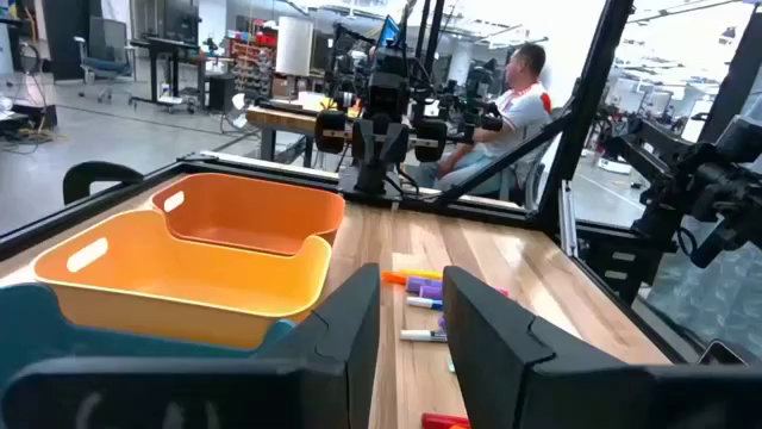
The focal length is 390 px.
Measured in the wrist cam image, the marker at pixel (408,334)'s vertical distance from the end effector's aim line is 21 centimetres down.
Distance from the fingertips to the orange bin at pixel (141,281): 39 centimetres.
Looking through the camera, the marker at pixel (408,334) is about 42 centimetres away.
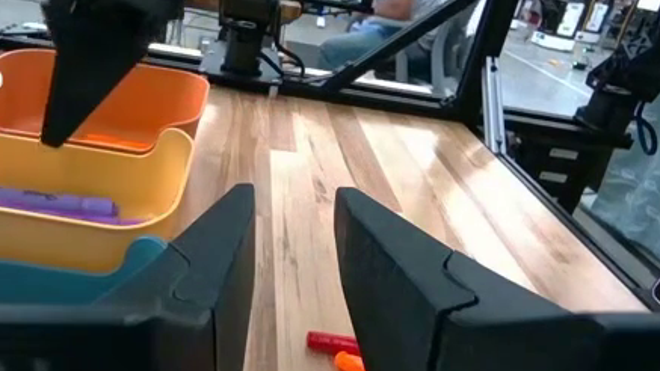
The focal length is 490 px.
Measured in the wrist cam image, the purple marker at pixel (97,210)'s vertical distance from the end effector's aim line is 13 centimetres down.
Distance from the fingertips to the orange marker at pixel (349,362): 24 centimetres.
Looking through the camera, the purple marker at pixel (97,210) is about 37 centimetres away.
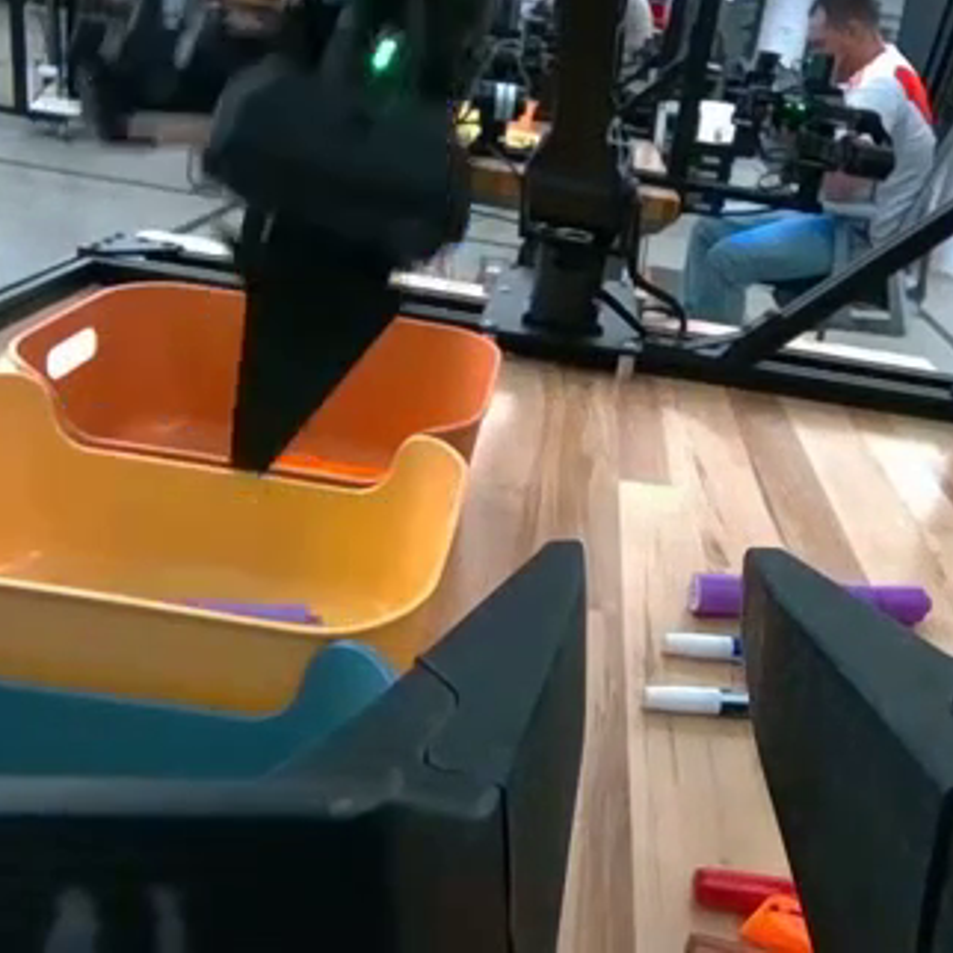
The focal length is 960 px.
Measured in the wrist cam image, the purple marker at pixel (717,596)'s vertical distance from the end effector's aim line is 18 centimetres down.
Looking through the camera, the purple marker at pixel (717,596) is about 46 centimetres away.
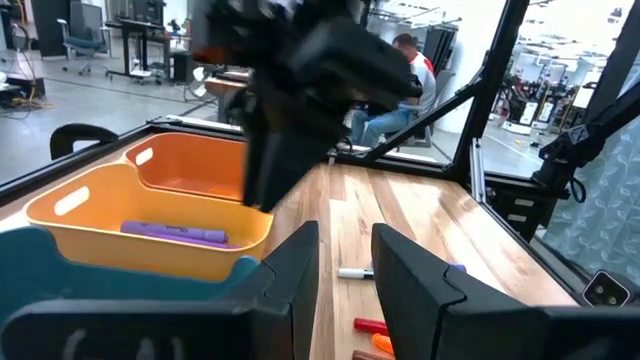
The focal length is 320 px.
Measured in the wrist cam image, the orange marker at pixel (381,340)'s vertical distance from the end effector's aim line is 19 centimetres down.
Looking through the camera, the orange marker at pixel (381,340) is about 31 centimetres away.
